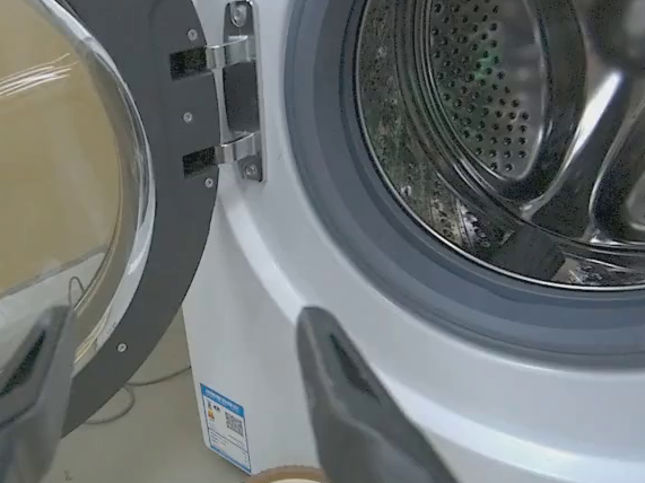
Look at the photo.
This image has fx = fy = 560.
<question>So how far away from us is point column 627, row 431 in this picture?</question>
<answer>0.391 meters</answer>
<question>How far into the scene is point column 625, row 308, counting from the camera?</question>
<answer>0.387 meters</answer>
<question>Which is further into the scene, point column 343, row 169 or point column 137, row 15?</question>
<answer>point column 343, row 169</answer>
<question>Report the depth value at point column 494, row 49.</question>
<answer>0.739 meters</answer>
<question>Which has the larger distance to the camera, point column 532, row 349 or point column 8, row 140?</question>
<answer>point column 532, row 349</answer>
